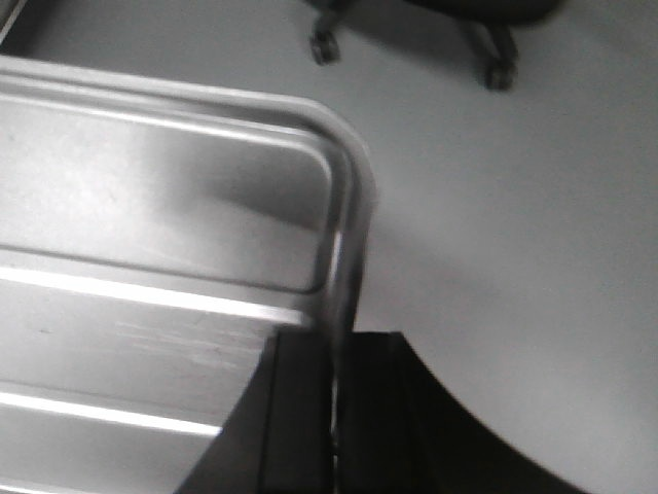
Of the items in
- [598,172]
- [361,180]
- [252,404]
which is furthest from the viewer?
[598,172]

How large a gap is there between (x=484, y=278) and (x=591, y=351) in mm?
233

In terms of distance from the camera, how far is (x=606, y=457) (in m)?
1.11

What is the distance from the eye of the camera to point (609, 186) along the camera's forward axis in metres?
1.01

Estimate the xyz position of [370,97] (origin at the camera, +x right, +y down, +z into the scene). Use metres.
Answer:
(0.084, -0.265, 1.014)

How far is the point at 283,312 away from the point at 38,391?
0.249 feet

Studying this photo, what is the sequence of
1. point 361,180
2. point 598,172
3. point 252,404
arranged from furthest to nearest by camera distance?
1. point 598,172
2. point 361,180
3. point 252,404

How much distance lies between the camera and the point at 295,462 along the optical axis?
0.07 metres

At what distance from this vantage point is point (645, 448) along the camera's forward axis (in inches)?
46.39

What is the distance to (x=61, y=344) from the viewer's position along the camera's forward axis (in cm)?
13.6

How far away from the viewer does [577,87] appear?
987 millimetres

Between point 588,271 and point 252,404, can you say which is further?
point 588,271

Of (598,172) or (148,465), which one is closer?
(148,465)

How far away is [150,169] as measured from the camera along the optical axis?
0.13 m

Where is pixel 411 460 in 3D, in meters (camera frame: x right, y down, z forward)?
(0.012, 0.034, 0.074)

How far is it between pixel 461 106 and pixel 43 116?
0.99 meters

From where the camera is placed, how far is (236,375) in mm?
134

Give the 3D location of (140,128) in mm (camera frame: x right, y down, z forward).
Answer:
(-47, -25, 126)

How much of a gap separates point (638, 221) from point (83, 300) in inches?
51.45

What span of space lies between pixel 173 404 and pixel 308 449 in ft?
0.26

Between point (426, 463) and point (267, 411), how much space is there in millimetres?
29

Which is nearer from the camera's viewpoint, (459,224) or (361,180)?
(361,180)

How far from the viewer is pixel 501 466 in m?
0.07
